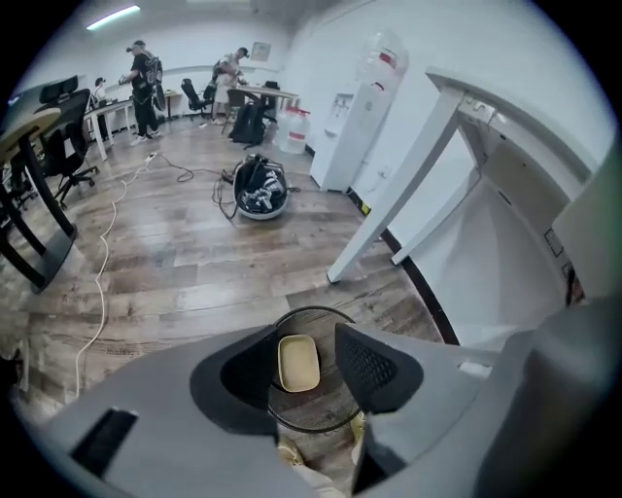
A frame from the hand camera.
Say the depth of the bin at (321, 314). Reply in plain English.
The depth of the bin at (321, 314) is 56 cm.
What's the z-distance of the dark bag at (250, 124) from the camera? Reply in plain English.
The distance between the lens and the dark bag at (250, 124) is 138 cm.
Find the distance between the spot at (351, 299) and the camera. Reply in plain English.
Relative to the camera, the spot at (351, 299) sits at a depth of 64 cm.
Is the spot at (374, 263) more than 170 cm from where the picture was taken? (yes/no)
No.
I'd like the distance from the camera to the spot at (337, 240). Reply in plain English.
The estimated depth of the spot at (337, 240) from the camera is 85 cm.
